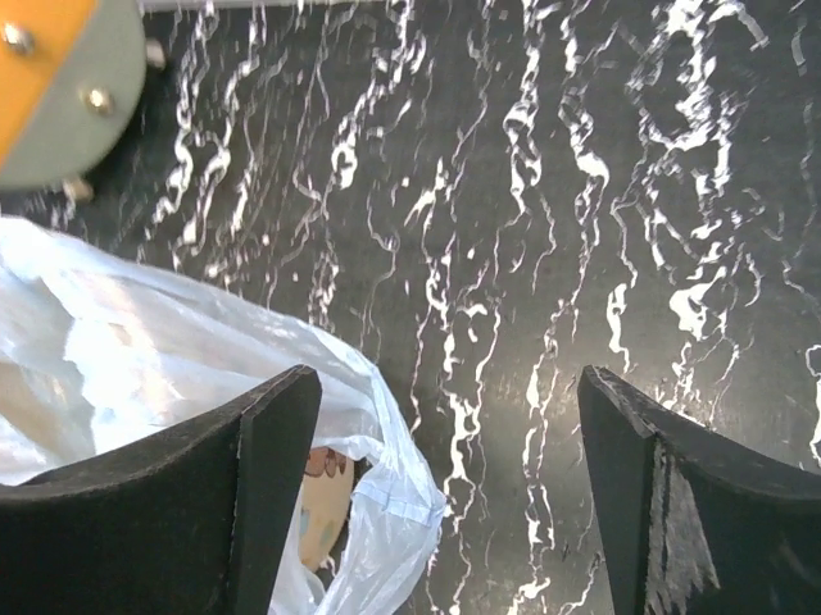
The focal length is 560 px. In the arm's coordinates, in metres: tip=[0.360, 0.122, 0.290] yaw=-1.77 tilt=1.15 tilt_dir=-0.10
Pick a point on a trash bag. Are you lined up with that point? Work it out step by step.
Trash bag: pixel (90, 346)
Spot straight below the gripper: (542, 433)
Offset right in the image ≈ -0.146 m
Offset up in the image ≈ 0.022 m
Image right, in the arm's axes = (cos(yaw), sin(yaw)) = (cos(-1.77), sin(-1.77)) = (-0.198, -0.980)
Image up, in the arm's axes = (-sin(yaw), cos(yaw)) = (0.980, -0.198)
Move = offset right * image right + offset up * image up = -0.146 * (-0.198, -0.980) + 0.022 * (0.980, -0.198) = (0.050, 0.139) m
New position = tip + move = (0.360, 0.122) + (0.050, 0.139) = (0.410, 0.261) m
Length of the move = sqrt(0.050^2 + 0.139^2) = 0.148 m
Lined up (within 0.02 m)? 0.148 >= 0.02, so no
